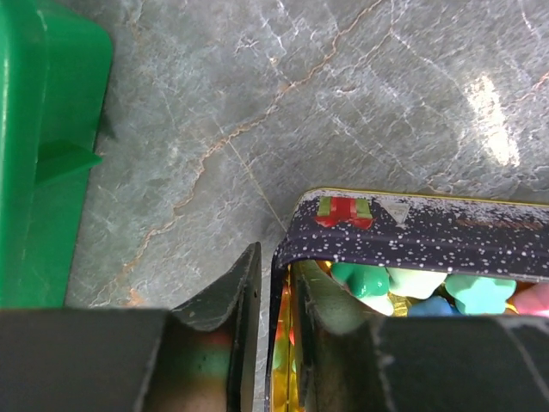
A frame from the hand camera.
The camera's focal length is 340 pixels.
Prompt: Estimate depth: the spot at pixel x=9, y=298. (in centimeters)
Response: 12.7

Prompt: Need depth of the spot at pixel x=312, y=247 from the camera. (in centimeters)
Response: 10.1

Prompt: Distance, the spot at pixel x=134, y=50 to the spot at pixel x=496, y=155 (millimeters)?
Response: 147

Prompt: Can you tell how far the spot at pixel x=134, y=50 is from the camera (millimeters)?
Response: 136

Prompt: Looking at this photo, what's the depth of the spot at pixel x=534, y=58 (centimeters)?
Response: 11.0

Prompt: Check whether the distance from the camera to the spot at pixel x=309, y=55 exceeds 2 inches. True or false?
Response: True

